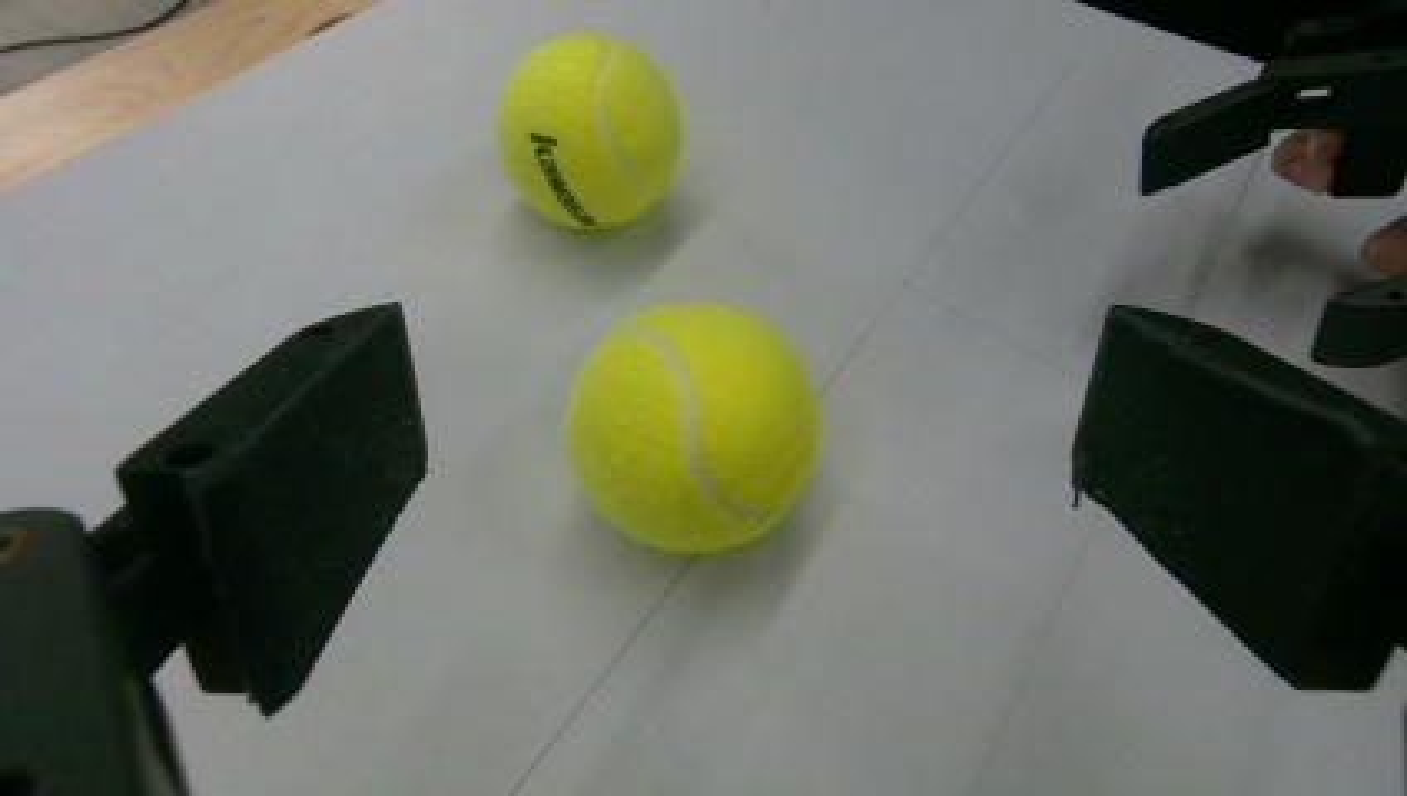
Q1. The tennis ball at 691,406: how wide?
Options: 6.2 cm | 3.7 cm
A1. 6.2 cm

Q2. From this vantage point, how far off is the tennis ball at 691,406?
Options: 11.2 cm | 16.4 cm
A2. 16.4 cm

